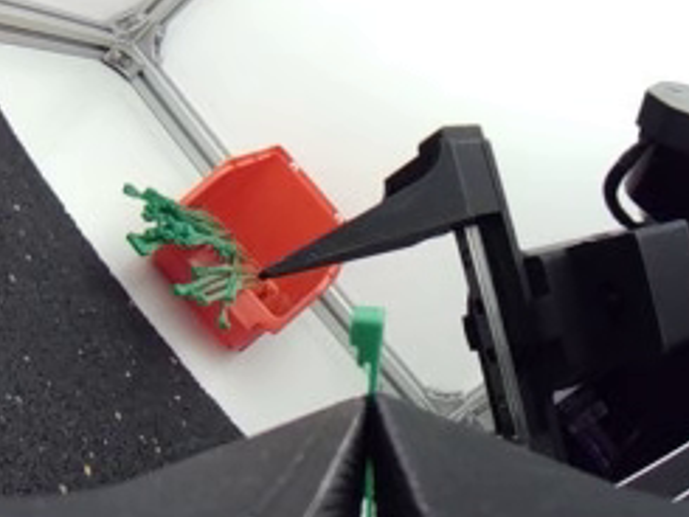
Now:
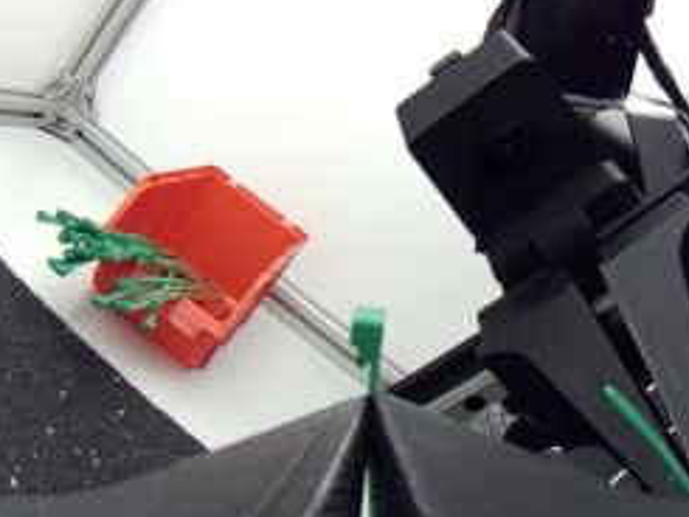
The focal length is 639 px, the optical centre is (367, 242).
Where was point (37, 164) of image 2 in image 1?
[97, 100]
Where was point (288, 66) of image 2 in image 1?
[366, 57]
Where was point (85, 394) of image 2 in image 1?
[147, 376]
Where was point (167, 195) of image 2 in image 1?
[240, 176]
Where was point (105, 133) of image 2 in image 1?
[167, 79]
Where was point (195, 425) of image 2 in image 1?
[238, 415]
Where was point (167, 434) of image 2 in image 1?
[216, 422]
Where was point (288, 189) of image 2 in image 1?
[339, 177]
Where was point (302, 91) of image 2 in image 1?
[375, 86]
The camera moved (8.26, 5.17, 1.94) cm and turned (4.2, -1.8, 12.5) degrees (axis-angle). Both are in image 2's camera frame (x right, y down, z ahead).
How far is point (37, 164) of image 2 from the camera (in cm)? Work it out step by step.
Match in image 1: (97, 100)
Lens distortion: too large to triangulate
Depth: about 70.3 cm
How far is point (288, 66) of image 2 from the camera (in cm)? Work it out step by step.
Match in image 1: (366, 57)
Lens distortion: small
Corrected for the turn = (366, 57) rotated by (-4.2, 1.8, -12.5) degrees = (352, 109)
Parallax in x = 352 - 288 = 64 px
Pixels from centre = 352 - 367 = -15 px
Depth = (focal length * move right - pixels from centre * move ahead) / parallax = (639 * 8.26 - (-15) * 1.94) / 64 = (5278.14 - (-29.1)) / 64 = 5307.24 / 64 = 82.9 cm
